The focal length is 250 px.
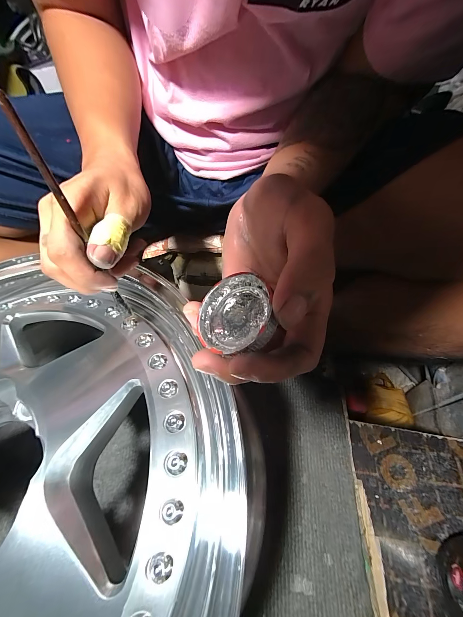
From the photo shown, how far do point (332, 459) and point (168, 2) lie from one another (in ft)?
1.612

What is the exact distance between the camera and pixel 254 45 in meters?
0.241

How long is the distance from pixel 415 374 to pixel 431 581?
0.355m

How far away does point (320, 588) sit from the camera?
0.253m

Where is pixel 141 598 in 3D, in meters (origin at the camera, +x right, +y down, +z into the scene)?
(-0.053, 0.173, 0.144)

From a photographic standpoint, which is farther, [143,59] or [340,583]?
[143,59]

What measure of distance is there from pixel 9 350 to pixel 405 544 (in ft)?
1.563

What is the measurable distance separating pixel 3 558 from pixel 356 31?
492 mm

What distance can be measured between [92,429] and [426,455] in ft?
1.285

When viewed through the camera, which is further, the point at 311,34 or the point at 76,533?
the point at 311,34

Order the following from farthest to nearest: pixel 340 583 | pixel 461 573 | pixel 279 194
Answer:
pixel 340 583, pixel 461 573, pixel 279 194

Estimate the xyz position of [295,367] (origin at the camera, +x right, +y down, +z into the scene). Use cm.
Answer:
(3.2, 3.0, 12.2)

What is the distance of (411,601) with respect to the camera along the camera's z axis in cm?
24.6

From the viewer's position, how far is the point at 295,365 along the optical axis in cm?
12.3

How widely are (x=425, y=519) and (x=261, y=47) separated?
530mm

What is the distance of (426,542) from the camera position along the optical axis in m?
0.267

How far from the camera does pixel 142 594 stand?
145 millimetres

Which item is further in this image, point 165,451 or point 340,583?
point 340,583

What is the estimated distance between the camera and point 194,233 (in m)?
0.450

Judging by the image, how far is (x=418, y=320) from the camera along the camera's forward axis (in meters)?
0.231

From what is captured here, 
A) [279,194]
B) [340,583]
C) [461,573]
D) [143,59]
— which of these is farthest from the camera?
[143,59]

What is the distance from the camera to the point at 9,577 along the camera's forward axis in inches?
5.99

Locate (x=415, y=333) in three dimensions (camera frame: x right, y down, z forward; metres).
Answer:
(0.175, 0.025, 0.232)
